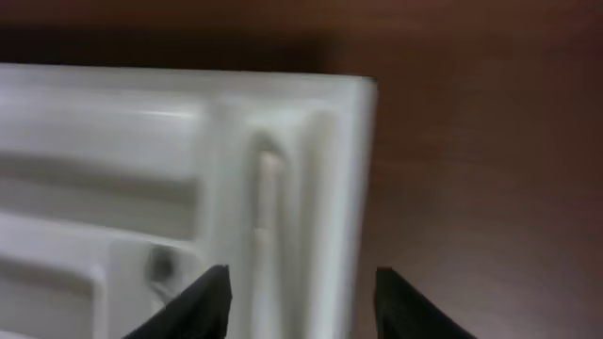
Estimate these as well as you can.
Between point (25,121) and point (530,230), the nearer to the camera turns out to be point (530,230).
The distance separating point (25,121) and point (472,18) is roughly 38.6 centimeters.
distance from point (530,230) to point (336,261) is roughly 13.1 centimeters
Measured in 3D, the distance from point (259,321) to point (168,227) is 10.6 centimeters.
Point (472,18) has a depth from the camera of 19.7 centimeters.
